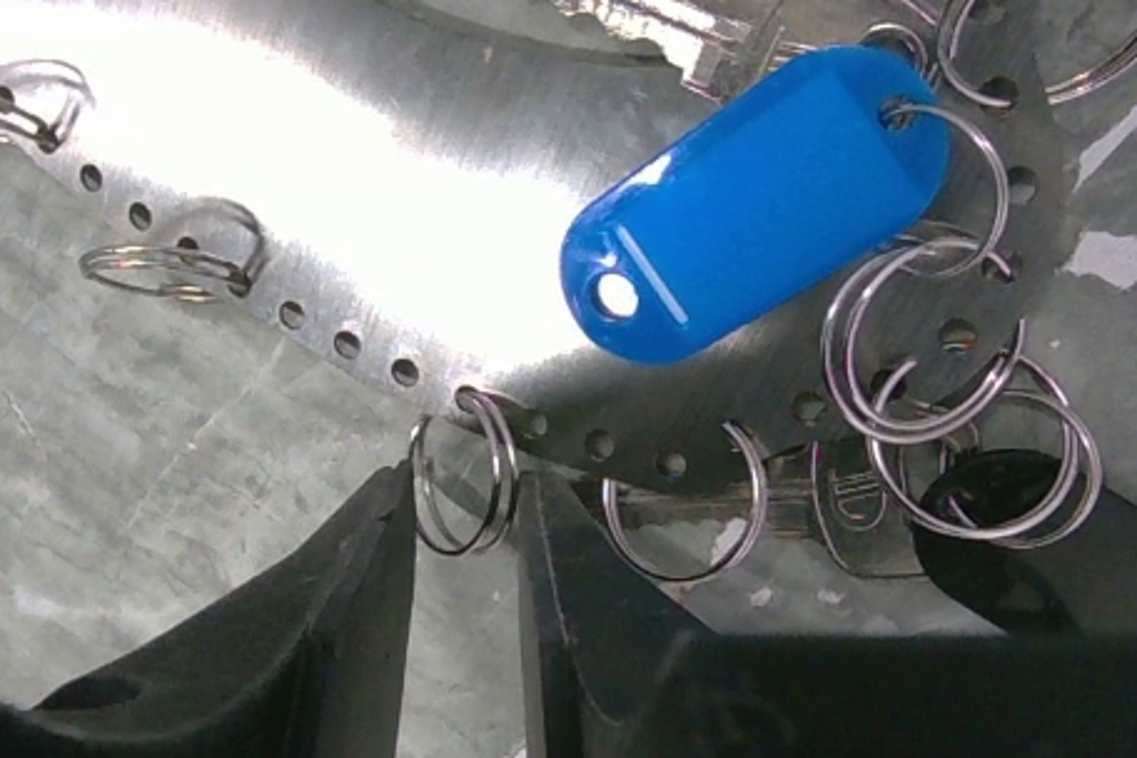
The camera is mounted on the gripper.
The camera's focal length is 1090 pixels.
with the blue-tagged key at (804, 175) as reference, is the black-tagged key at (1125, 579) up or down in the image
Down.
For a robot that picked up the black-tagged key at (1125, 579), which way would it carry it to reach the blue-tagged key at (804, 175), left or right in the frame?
Left.
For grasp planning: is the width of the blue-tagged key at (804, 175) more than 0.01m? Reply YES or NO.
YES.
